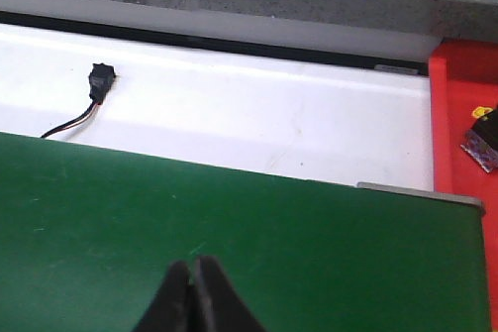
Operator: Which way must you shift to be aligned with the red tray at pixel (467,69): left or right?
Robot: Right
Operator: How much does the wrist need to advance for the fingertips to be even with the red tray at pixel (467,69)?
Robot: Approx. 34.0 cm
